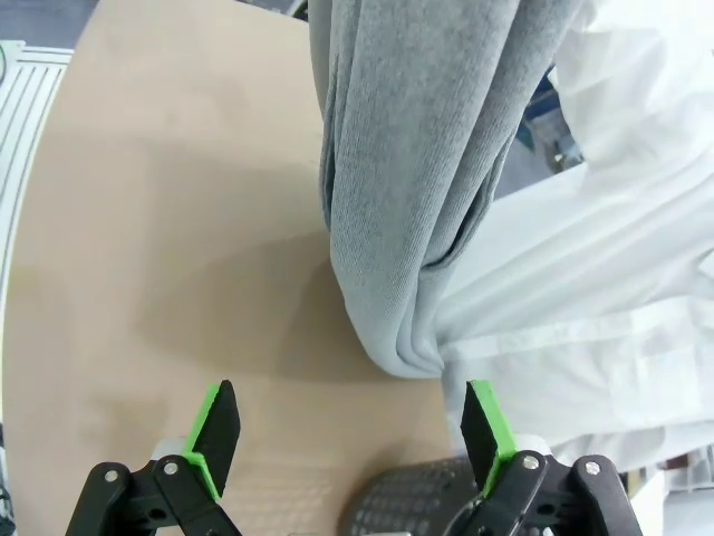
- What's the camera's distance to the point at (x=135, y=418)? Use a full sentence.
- Relative to the camera, the point at (x=135, y=418) sits at a depth of 0.362 metres.
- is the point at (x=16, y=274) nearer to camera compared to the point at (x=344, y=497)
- yes
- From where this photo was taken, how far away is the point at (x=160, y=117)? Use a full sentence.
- Measured from the camera, the point at (x=160, y=117) is 0.483 metres away.
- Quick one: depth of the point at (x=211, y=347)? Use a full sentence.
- The z-distance from the camera to the point at (x=211, y=347) is 0.434 metres.
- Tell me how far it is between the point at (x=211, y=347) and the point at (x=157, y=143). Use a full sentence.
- Measured in 3D, the distance from the point at (x=211, y=347) to the point at (x=157, y=143) is 0.277 metres.
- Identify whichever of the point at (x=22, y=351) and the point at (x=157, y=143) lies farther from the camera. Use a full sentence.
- Checking the point at (x=22, y=351) against the point at (x=157, y=143), the farther from the camera turns out to be the point at (x=157, y=143).
